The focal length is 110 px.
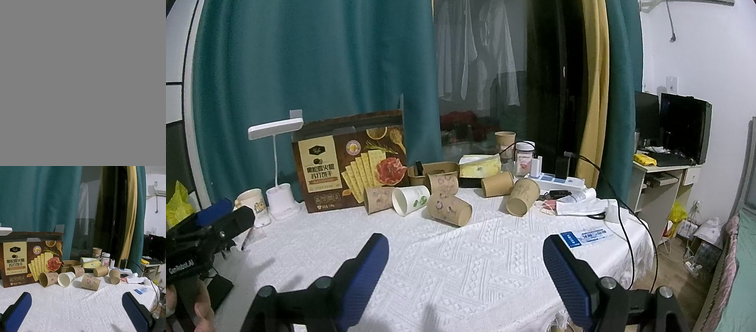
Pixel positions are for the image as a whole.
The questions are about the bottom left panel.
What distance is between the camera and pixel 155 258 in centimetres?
166.1

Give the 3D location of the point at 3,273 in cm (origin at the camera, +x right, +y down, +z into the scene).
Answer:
(-36.4, 10.2, 38.0)

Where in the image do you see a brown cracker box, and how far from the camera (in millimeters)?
[32, 261], 473 millimeters

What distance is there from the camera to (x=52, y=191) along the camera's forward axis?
569 millimetres

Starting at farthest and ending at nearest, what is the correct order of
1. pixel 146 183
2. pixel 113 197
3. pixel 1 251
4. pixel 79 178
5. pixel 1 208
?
1. pixel 146 183
2. pixel 113 197
3. pixel 79 178
4. pixel 1 208
5. pixel 1 251

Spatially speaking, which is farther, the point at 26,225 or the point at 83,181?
the point at 83,181

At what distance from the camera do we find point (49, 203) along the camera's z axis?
0.591 metres

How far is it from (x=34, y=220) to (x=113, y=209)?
105.2 centimetres

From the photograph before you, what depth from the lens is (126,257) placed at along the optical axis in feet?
4.035

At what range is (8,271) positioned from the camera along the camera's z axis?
398 millimetres

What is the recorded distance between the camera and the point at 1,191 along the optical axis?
36.8 centimetres

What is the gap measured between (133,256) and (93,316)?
1072 millimetres

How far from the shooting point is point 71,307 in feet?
1.196

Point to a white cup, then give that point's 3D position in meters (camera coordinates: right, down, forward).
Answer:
(66, 279), at (-0.081, 0.152, 0.511)

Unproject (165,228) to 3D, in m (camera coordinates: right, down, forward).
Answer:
(1.698, -0.477, 1.707)

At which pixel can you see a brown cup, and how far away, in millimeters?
(49, 279), 471 millimeters

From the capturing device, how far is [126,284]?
0.607m

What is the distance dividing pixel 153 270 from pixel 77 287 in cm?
149.1

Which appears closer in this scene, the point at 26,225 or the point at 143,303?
the point at 143,303

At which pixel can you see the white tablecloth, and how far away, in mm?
[70, 317], 310 mm

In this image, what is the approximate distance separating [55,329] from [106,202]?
1.484 m
